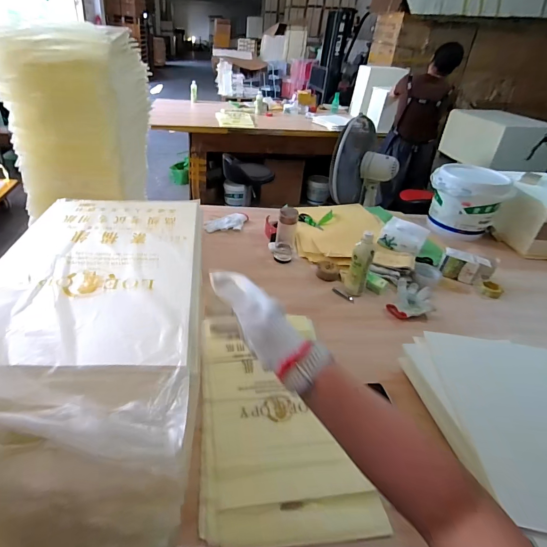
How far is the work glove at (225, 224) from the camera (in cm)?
143.5
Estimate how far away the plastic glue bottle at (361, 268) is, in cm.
106.0
